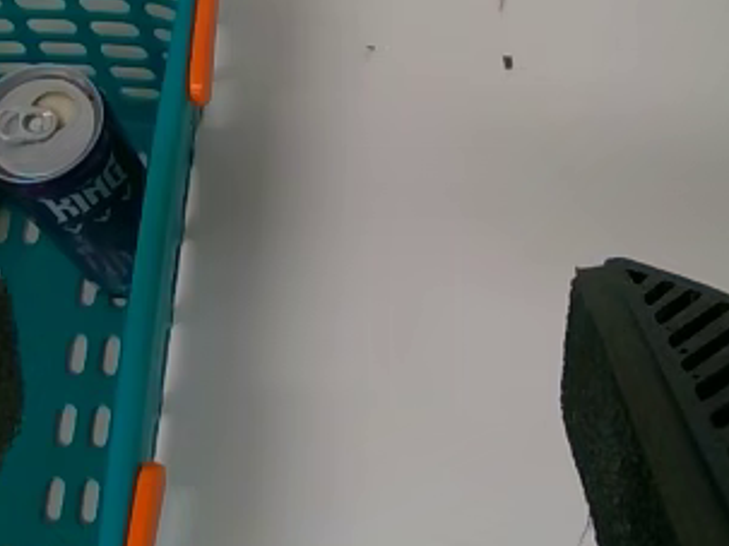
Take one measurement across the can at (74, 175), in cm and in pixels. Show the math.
Actual span ≈ 4.9 cm
Edge pixels: (32, 215), (120, 133)
Span in the image = √((120 − 32)² + (215 − 133)²) = 120 px
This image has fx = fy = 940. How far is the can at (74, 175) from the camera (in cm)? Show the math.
Distance = focal length × actual span ÷ span in the image = 940 × 4.9 ÷ 120 = 38.4 cm
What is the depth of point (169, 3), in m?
0.45
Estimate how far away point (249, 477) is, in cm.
33.6
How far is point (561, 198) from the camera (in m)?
0.37
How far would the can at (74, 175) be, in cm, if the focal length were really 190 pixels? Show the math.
Distance = focal length × actual span ÷ span in the image = 190 × 4.9 ÷ 120 = 7.8 cm
